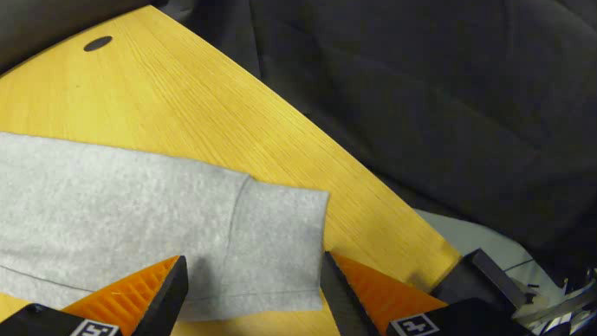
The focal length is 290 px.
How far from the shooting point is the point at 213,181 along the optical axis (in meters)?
0.203

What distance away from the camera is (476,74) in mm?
445

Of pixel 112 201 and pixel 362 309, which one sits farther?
pixel 112 201

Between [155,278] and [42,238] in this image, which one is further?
[42,238]

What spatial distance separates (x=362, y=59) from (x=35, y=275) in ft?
2.342

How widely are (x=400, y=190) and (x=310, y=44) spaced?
1.924 ft

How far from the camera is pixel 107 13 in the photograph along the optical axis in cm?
42.3

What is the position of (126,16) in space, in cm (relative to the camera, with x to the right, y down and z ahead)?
(-37.5, -38.8, 44.7)

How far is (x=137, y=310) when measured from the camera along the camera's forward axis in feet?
0.274

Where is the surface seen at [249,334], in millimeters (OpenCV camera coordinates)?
(-24, 117, 141)

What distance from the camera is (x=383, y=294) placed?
0.352ft

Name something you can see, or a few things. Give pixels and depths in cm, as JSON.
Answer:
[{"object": "sleeve", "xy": [111, 216], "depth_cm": 18.0}]

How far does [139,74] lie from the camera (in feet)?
0.986

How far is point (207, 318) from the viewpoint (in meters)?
0.144

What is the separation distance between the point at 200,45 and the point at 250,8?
464 millimetres

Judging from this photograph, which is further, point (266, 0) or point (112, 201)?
point (266, 0)

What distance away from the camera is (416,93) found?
22.98 inches

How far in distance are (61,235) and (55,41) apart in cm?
54.6
